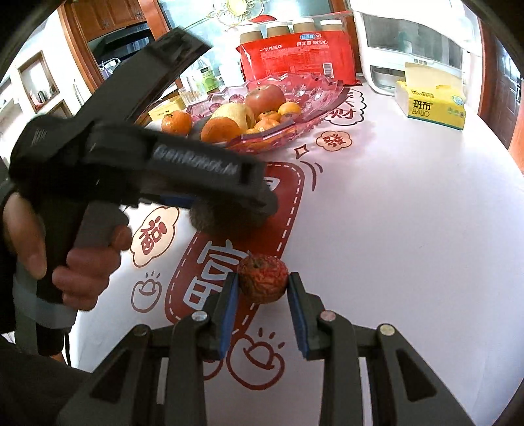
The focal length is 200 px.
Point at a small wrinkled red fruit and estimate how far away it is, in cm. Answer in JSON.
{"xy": [262, 279], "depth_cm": 11.0}
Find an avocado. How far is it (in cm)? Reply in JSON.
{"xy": [213, 223], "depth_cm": 15.8}
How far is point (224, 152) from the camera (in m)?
0.078
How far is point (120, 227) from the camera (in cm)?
8.9
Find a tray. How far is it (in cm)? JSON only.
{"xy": [295, 98], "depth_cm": 29.4}
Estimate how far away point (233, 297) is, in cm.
10.0
